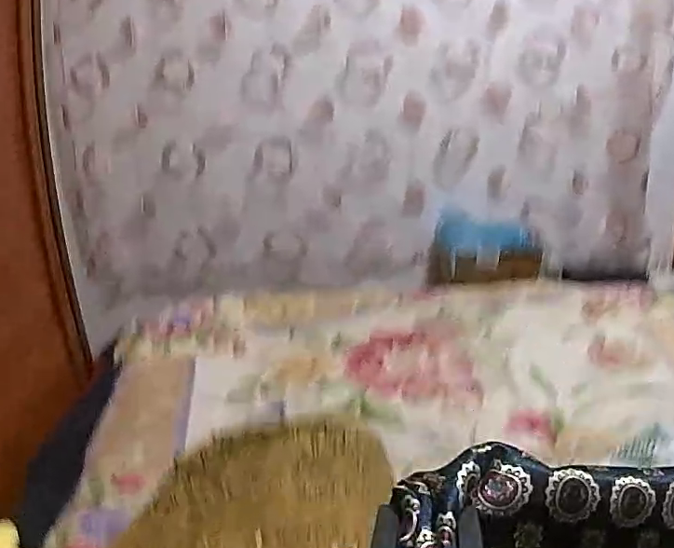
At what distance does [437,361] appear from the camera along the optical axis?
1092 mm

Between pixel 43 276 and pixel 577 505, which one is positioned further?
pixel 43 276

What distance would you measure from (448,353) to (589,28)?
1429mm

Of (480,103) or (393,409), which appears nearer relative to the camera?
(393,409)

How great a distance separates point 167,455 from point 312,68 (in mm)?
1428

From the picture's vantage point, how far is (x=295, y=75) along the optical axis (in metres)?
1.87

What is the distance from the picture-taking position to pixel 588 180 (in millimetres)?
1969

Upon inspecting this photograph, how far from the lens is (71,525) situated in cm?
64.5

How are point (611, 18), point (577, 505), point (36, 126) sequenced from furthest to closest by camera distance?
point (611, 18), point (36, 126), point (577, 505)

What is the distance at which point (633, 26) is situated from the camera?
1.79m

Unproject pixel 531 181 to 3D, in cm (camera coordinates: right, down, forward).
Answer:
(68.1, -35.0, 198.1)

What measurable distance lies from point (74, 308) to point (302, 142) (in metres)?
1.04

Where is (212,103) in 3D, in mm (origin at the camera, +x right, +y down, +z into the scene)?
(-431, -586, 1886)

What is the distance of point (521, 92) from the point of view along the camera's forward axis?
1.89m

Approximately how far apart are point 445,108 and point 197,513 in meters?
1.82

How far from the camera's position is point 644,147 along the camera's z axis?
1.92 metres

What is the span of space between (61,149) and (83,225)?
0.29 meters

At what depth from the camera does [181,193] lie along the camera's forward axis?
197.4cm

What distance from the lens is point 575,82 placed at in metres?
1.87

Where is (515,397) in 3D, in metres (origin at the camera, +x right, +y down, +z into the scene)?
(0.308, 0.211, 0.950)

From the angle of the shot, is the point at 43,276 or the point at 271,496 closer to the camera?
the point at 271,496

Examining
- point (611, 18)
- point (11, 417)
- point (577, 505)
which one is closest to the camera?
point (577, 505)

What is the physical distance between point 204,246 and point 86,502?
1399 mm
